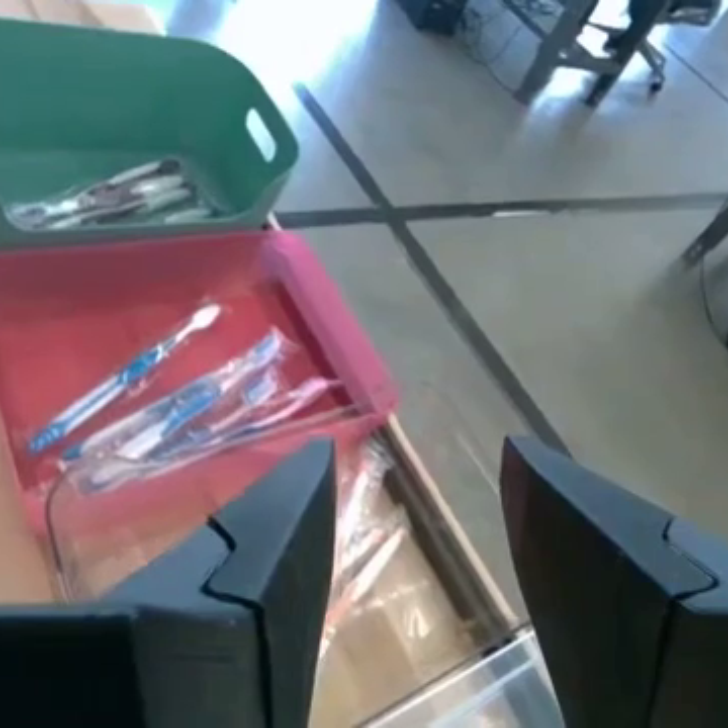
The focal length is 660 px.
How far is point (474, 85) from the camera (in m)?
3.211
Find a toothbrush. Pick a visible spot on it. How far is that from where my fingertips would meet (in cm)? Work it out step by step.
Where the fingertips would meet: pixel (435, 471), depth ~ 10.9 cm
Toothbrush: pixel (106, 393), depth ~ 45.3 cm
Ahead = object depth - fingertip depth = 45.3 - 10.9 = 34.4 cm
Right of the fingertips ~ -19.3 cm
Down from the fingertips ~ 0.5 cm
Distance = sqrt(ahead**2 + right**2 + down**2) = sqrt(34.4**2 + (-19.3)**2 + 0.5**2) = 39.4 cm
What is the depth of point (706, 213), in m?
3.302
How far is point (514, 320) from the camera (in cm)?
215.4
